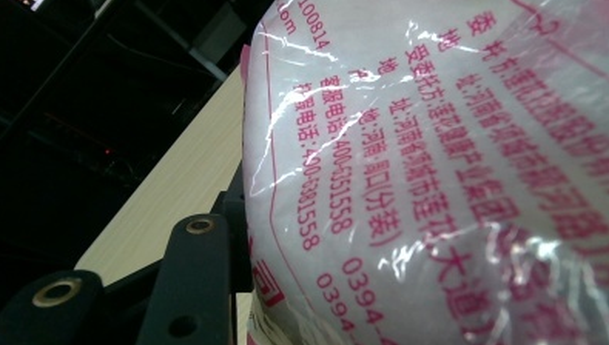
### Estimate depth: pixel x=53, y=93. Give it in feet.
3.0

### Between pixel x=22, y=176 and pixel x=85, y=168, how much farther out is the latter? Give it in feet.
1.6

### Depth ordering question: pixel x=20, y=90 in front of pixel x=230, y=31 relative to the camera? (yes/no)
yes

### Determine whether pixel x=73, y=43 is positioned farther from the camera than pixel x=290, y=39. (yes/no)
yes

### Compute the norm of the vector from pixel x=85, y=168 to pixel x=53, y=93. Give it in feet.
2.6

